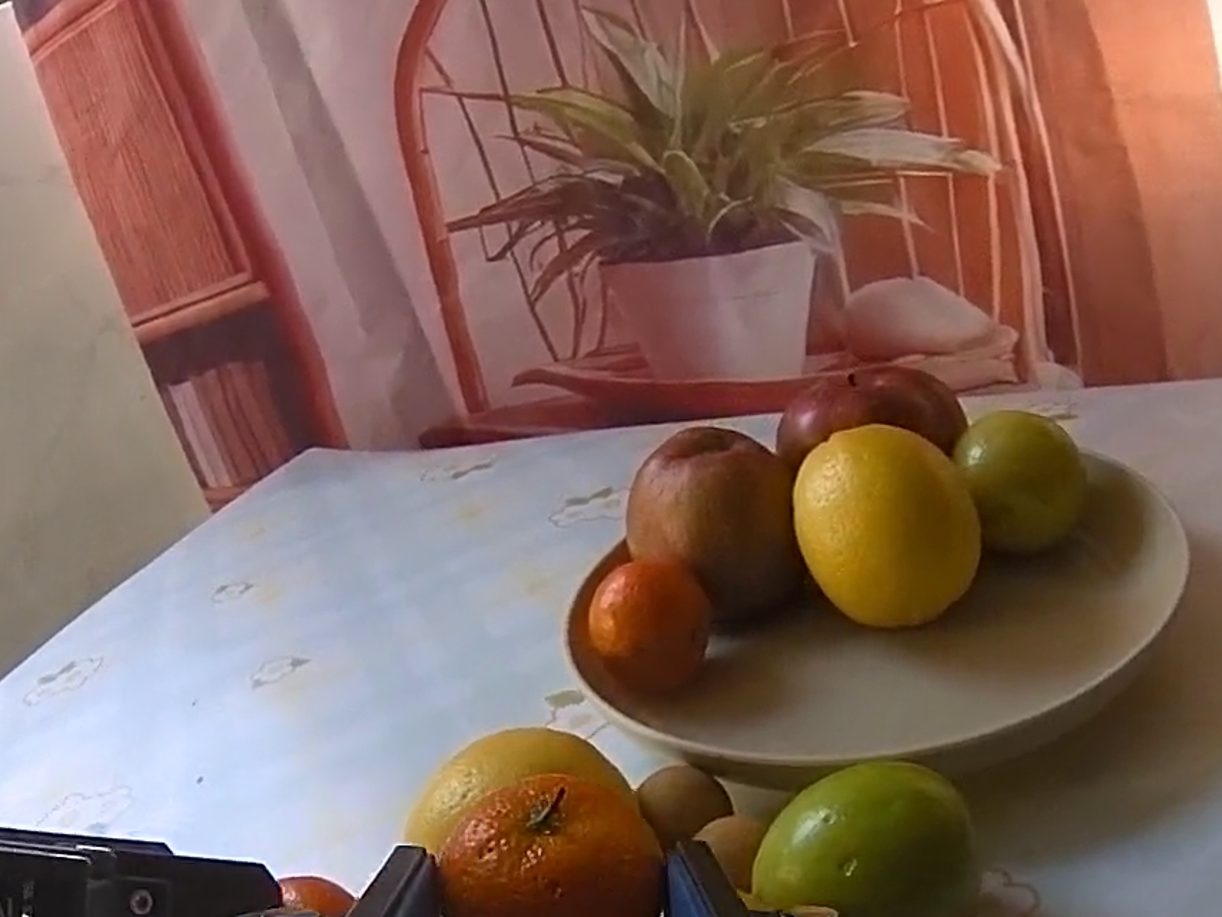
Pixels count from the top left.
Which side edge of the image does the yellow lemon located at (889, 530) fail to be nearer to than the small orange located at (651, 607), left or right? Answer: Left.
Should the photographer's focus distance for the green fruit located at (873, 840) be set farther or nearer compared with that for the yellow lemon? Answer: Nearer.
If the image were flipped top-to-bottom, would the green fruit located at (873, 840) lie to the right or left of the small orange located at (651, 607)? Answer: Right.
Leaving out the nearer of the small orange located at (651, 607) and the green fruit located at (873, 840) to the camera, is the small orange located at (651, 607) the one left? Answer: Yes.
